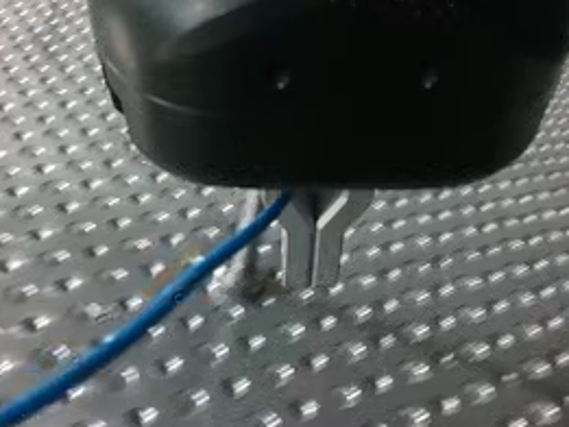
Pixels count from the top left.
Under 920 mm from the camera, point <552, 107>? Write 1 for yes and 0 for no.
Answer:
1
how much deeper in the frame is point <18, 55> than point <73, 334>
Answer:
160 mm
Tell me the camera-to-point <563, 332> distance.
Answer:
241 mm
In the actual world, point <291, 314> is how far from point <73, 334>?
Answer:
69 mm
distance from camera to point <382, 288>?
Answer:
240 mm
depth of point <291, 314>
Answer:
215 mm
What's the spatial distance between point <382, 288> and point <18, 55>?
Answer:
233 mm
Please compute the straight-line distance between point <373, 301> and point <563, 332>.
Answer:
71 mm
